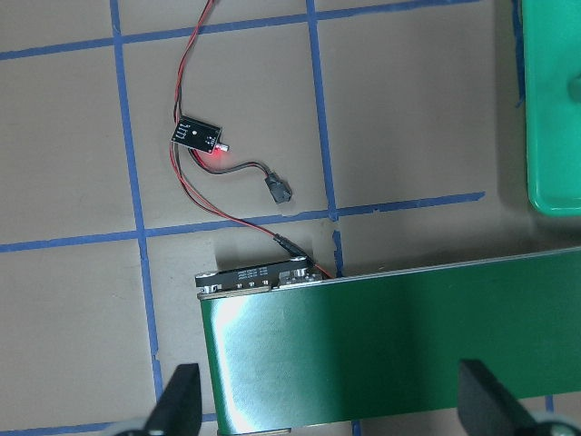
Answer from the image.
- need distance the spot at (182, 276) to the spot at (291, 275)
Use mm. Return JSON.
- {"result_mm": 144}
- From the spot at (526, 55), how far is the spot at (311, 194) in mm? Return JSON.
- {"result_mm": 295}
- What's the range from the camera to the spot at (437, 191) in mm? Return JSON.
- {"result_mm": 513}
